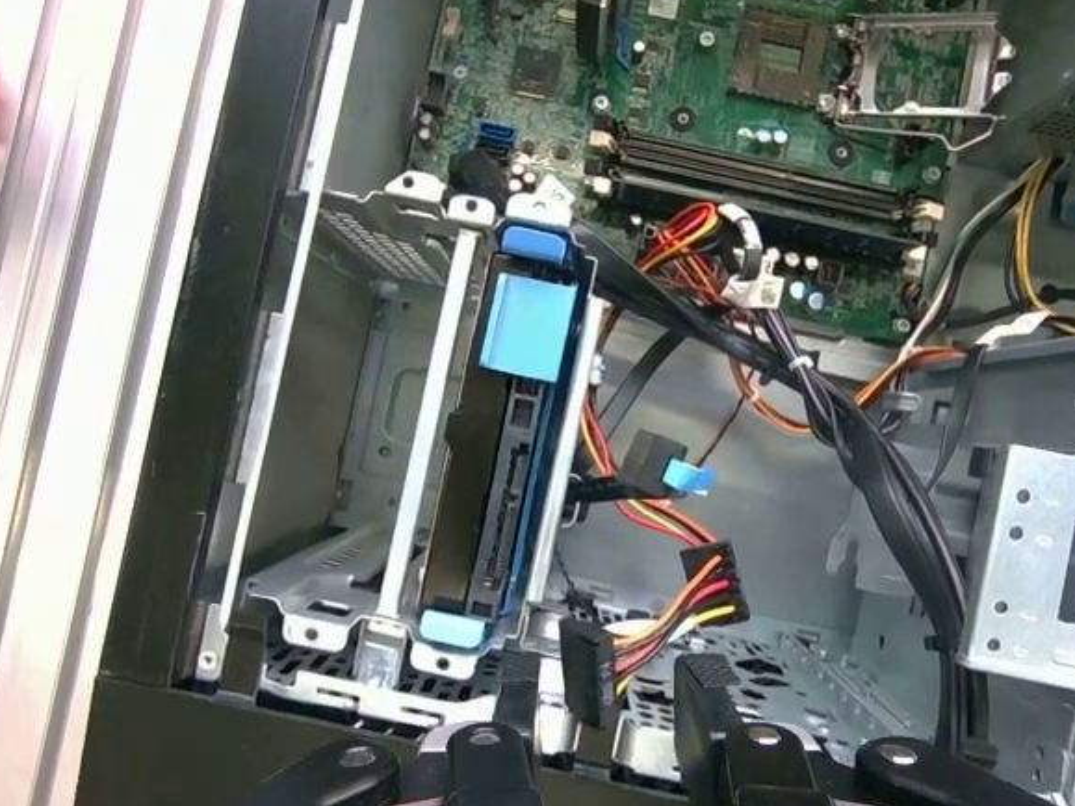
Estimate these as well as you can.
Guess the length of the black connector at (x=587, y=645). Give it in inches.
The length of the black connector at (x=587, y=645) is about 1.0 inches.
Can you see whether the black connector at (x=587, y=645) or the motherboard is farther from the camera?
Of the black connector at (x=587, y=645) and the motherboard, the one sitting further away is the motherboard.
